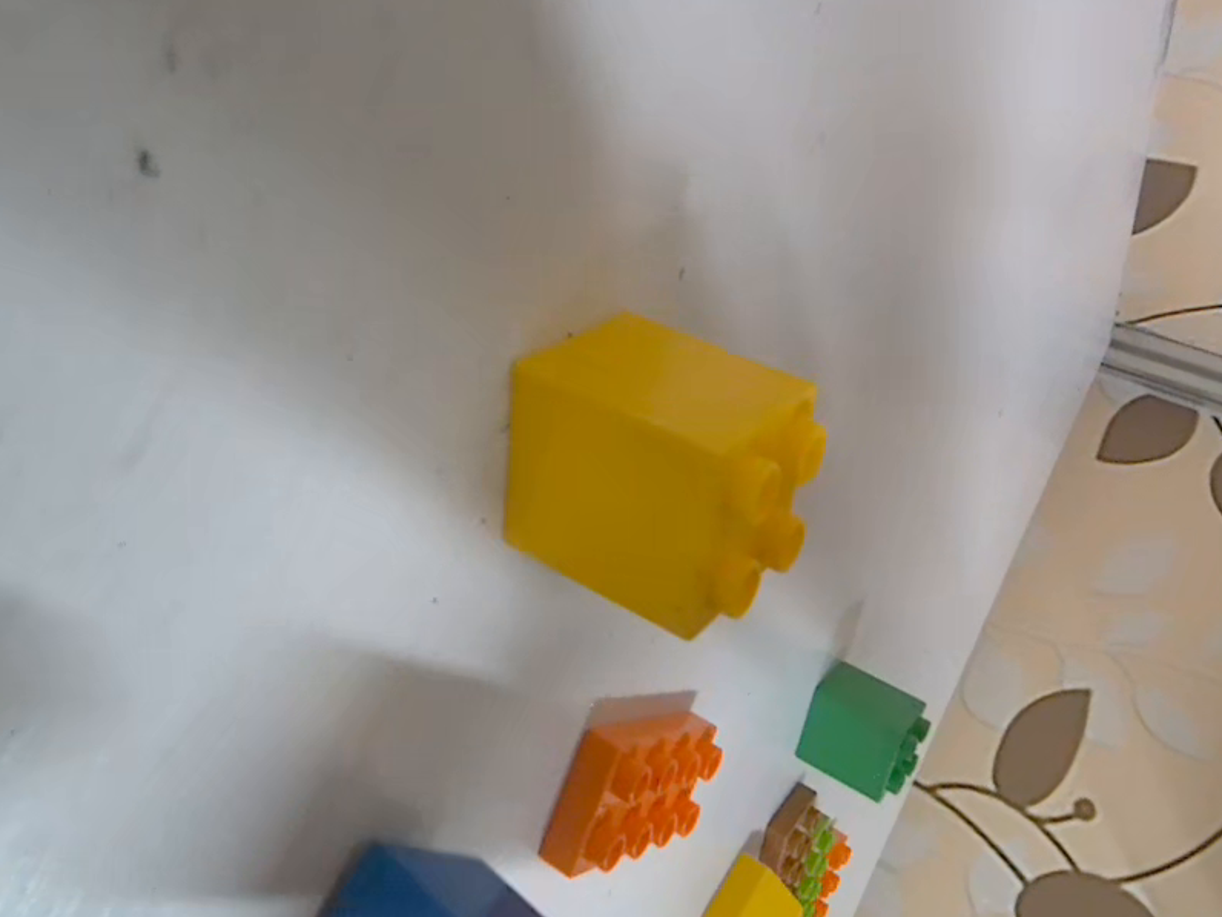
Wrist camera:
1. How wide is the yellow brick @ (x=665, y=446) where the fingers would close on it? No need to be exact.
0.05 m
